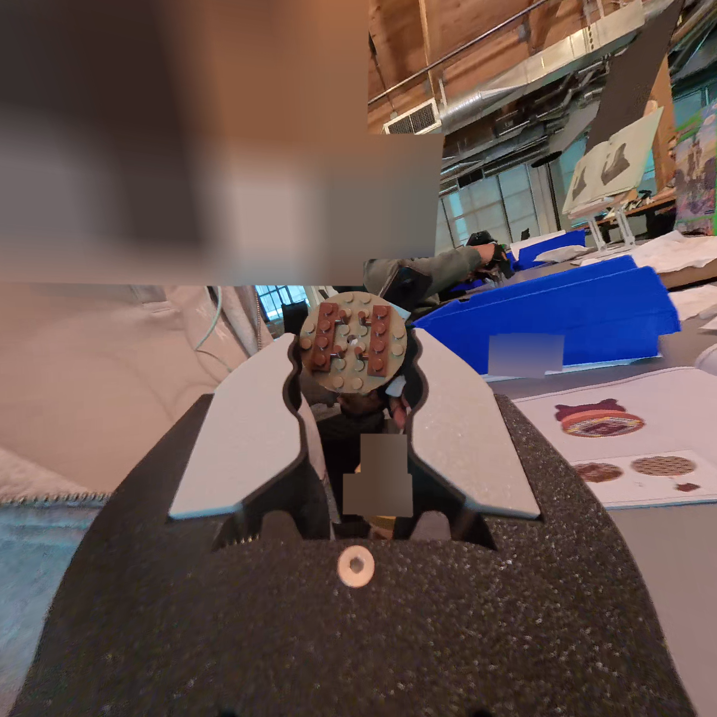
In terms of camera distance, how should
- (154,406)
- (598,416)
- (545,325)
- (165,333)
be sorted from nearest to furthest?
(154,406) → (165,333) → (598,416) → (545,325)

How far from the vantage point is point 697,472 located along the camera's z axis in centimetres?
18.9

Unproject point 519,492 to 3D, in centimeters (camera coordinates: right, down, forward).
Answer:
(3.4, 2.9, 6.4)

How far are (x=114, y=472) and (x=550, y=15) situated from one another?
17.974 feet

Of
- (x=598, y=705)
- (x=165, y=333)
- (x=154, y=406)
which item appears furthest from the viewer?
(x=165, y=333)

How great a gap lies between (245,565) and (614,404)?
1.169 ft

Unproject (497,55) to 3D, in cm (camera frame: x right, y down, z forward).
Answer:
(178.2, -388.3, 385.5)

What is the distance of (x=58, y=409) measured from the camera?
15.7 centimetres

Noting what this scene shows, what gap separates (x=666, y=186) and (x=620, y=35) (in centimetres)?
171.9

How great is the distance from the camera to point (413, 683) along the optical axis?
0.038 metres

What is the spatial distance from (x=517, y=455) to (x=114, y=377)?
0.733 feet

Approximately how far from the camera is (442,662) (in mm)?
40

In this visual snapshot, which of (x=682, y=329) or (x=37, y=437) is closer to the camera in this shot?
(x=37, y=437)

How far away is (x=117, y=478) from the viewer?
6.36 inches

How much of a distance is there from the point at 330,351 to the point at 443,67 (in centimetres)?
527.4

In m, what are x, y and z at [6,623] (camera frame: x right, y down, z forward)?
(-0.142, 0.107, 0.121)

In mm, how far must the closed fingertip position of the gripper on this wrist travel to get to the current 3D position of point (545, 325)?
334

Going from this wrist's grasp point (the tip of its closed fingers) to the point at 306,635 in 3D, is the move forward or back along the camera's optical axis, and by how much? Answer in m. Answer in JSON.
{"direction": "back", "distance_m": 0.101}

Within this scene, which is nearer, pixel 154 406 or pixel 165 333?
pixel 154 406

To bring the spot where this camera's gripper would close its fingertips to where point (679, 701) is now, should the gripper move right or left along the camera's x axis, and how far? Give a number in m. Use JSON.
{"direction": "right", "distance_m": 0.044}

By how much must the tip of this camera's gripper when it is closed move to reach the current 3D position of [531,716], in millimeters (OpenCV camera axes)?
(22, 53, -107)

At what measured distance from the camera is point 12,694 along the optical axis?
12.1cm

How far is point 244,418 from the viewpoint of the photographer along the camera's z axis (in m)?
0.082

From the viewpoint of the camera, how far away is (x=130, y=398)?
0.189 metres

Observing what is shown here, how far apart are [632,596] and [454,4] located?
4.903 m

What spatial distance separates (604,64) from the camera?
13.217 feet

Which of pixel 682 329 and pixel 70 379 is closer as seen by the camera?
pixel 70 379
